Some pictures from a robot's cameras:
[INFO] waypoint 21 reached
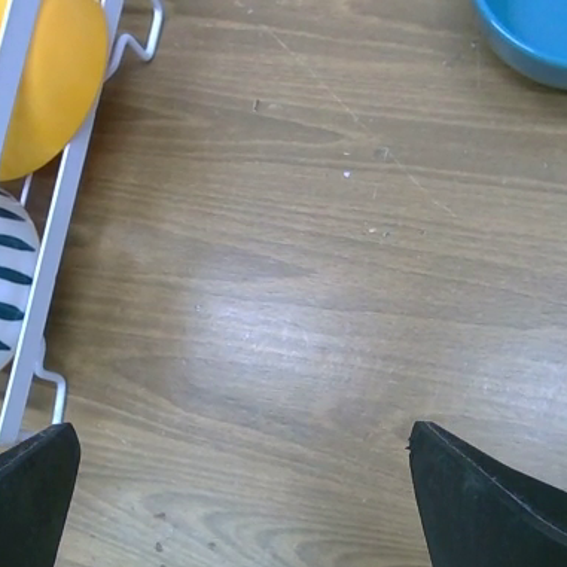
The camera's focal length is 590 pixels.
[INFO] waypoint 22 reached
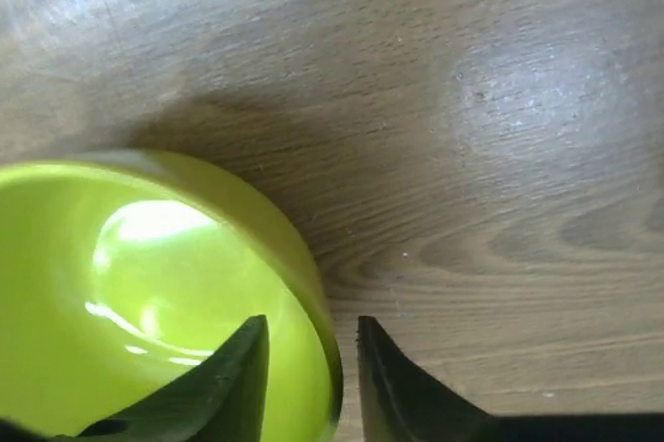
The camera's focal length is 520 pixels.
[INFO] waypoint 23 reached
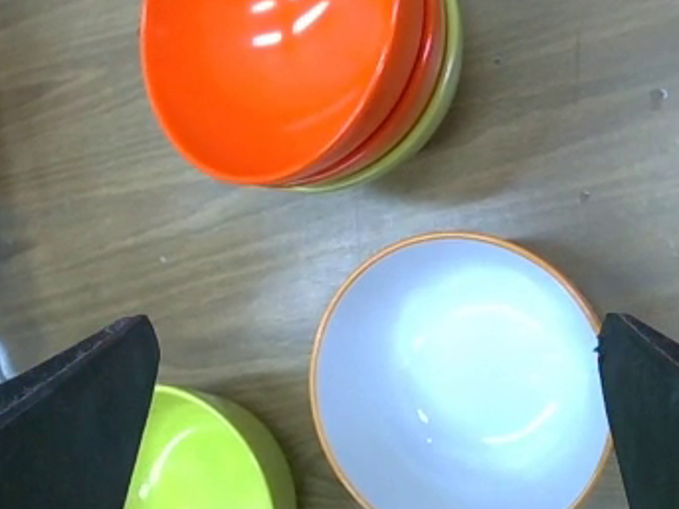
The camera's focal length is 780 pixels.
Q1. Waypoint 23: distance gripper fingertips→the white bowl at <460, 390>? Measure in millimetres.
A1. About 177 millimetres

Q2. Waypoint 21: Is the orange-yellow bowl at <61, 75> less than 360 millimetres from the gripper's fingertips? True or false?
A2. True

